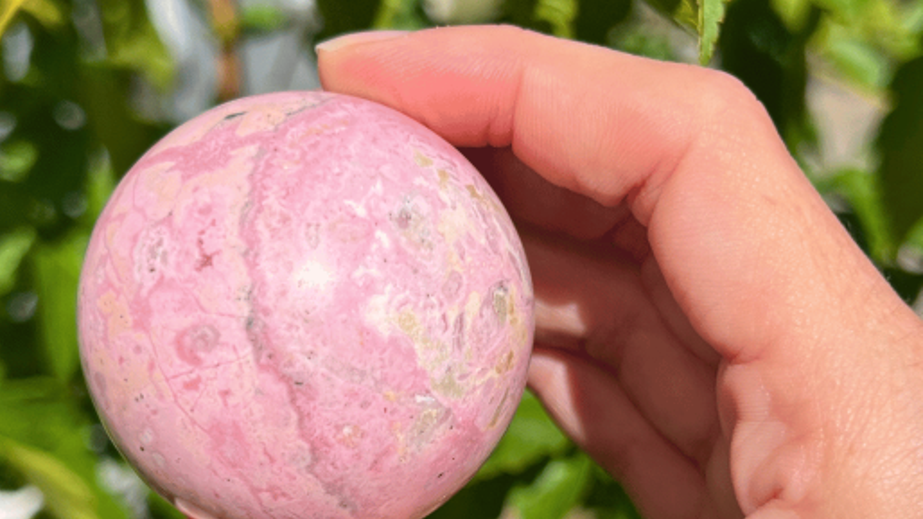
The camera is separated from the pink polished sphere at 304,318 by 0.199 meters.
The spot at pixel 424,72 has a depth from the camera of 0.247 meters.
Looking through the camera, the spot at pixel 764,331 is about 0.225 meters away.
